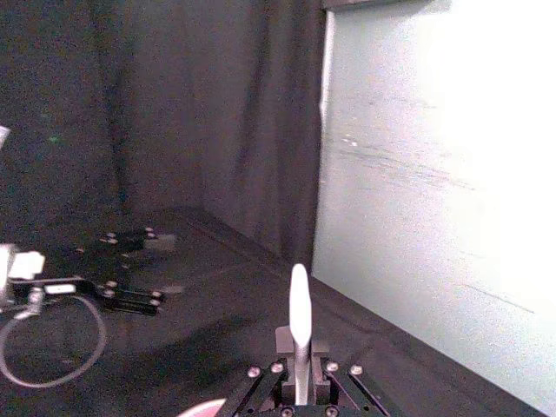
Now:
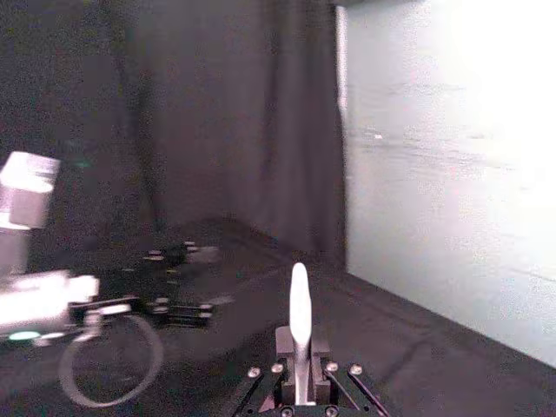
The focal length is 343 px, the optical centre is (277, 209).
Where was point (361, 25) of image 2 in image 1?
[349, 32]
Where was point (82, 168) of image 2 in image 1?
[54, 143]
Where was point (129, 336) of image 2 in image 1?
[76, 318]
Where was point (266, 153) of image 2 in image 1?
[242, 148]
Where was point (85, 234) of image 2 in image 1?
[46, 212]
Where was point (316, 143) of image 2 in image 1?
[293, 144]
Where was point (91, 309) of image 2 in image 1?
[33, 287]
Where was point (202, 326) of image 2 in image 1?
[151, 313]
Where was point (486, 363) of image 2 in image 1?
[425, 371]
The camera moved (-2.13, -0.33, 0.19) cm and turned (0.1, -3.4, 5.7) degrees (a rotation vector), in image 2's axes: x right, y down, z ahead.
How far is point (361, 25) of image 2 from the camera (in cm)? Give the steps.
In image 1: (349, 32)
Lens distortion: small
Without the rotation = (349, 32) rotated by (-0.1, 3.4, -5.7) degrees = (352, 23)
Disparity in x = 352 − 361 = -9 px, too small to triangulate
Estimated depth ≈ 76.0 cm
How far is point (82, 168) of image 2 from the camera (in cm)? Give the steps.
In image 1: (54, 143)
Lens distortion: small
Without the rotation = (54, 143) rotated by (-0.1, 3.4, -5.7) degrees = (77, 167)
Disparity in x = 77 − 82 = -5 px, too small to triangulate
Estimated depth ≈ 68.1 cm
